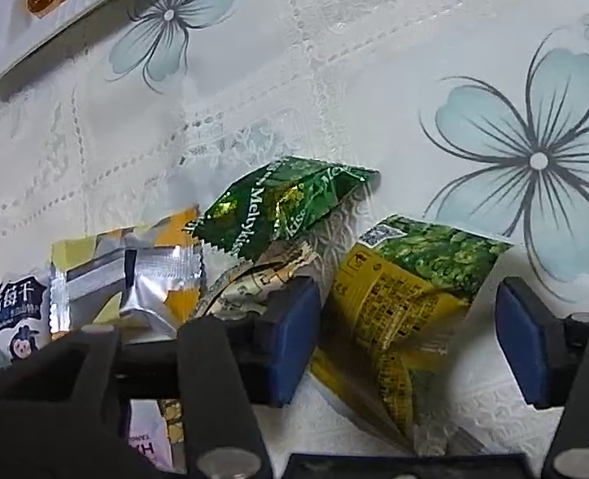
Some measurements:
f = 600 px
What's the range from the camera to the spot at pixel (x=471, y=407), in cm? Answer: 16.5 centimeters
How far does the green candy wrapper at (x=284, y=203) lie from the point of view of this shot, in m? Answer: 0.186 meters
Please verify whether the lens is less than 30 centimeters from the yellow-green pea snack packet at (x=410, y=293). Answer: yes
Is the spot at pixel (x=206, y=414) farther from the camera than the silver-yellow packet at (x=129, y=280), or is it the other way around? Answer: the silver-yellow packet at (x=129, y=280)
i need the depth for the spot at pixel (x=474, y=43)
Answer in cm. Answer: 18.9 centimeters
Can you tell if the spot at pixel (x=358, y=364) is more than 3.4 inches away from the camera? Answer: yes
